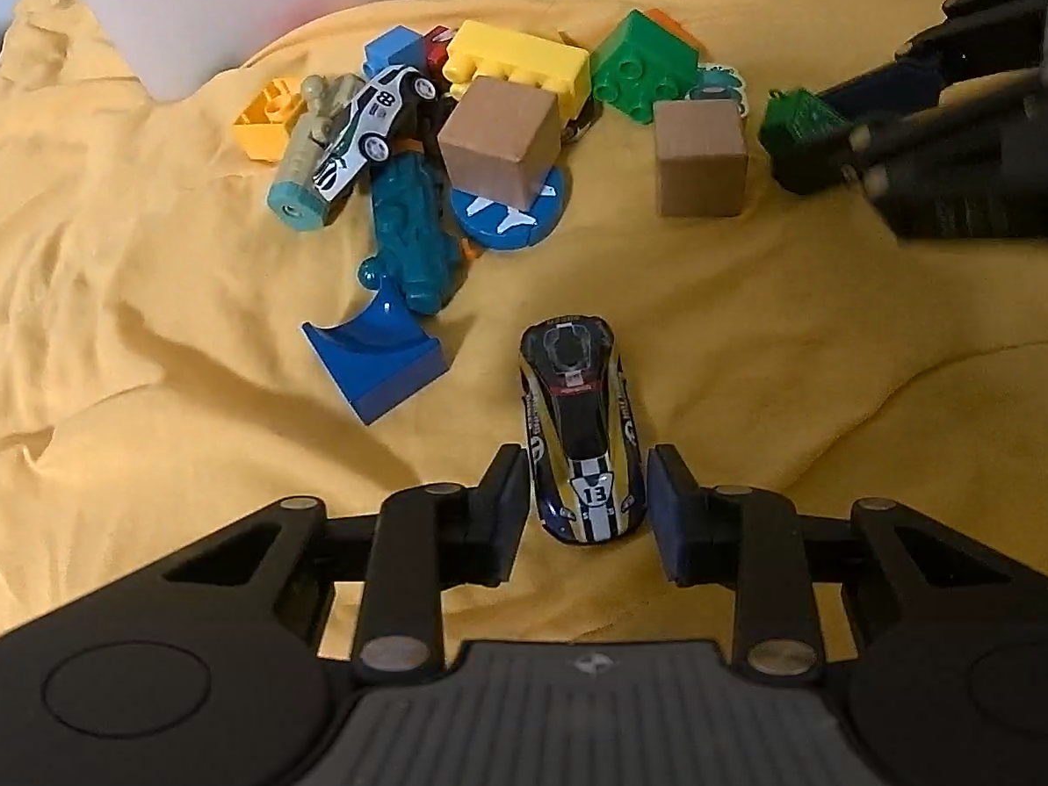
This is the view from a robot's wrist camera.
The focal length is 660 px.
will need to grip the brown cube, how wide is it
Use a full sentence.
A gripper closing on the brown cube needs an opening of about 2.9 centimetres.
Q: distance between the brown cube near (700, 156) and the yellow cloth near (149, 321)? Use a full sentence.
Taking depth into account, the brown cube and the yellow cloth are 19.8 centimetres apart.
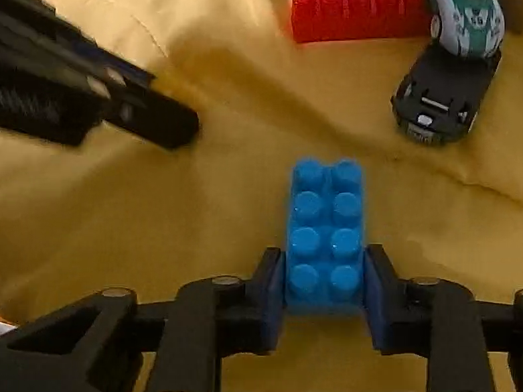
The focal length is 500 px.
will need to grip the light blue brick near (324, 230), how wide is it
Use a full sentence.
A gripper closing on the light blue brick near (324, 230) needs an opening of about 2.1 centimetres.
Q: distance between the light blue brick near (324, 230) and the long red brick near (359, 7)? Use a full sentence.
Taking depth into account, the light blue brick near (324, 230) and the long red brick near (359, 7) are 11.1 centimetres apart.
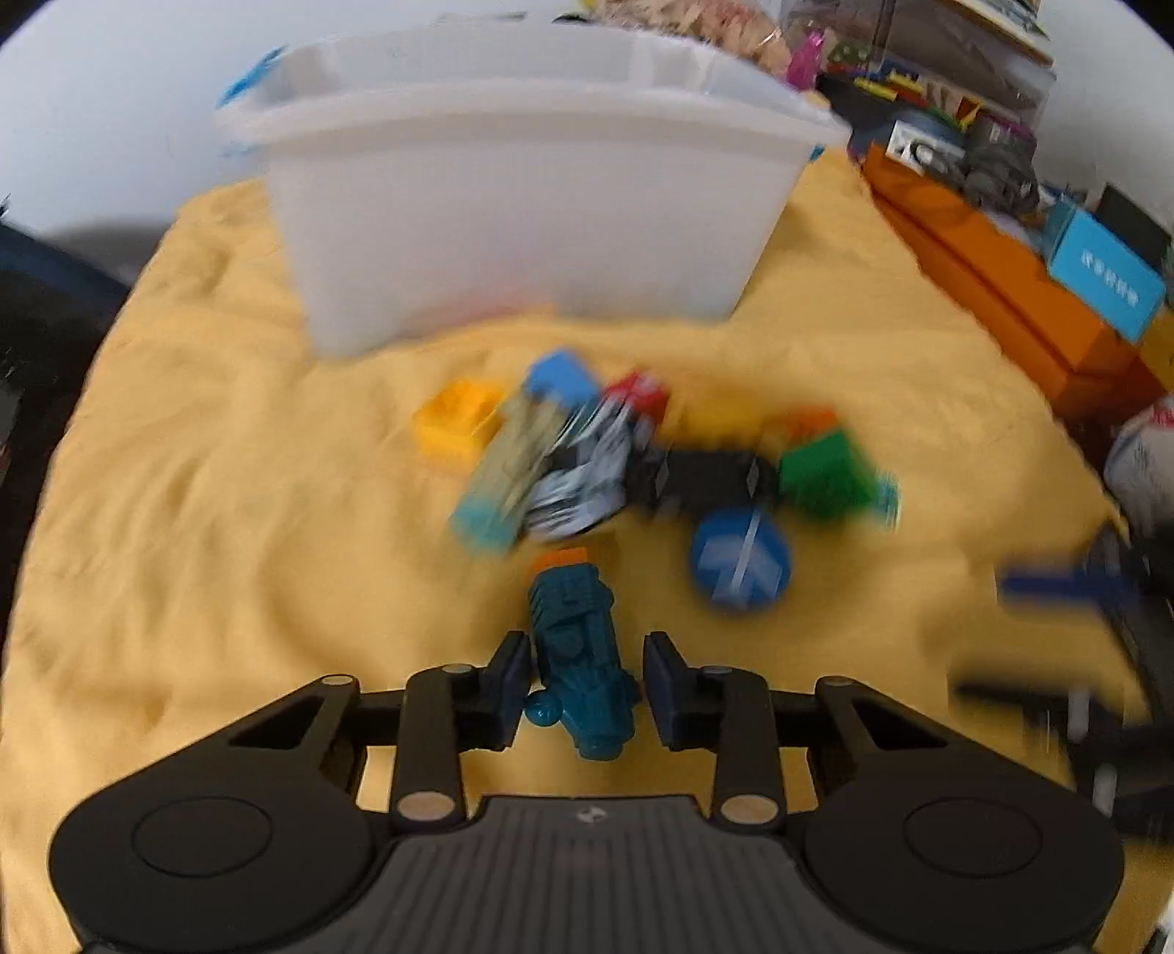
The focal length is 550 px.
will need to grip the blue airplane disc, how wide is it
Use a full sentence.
A gripper closing on the blue airplane disc needs an opening of about 3.6 centimetres.
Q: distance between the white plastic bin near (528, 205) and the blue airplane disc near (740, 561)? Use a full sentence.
Taking depth into account, the white plastic bin and the blue airplane disc are 16.2 centimetres apart.
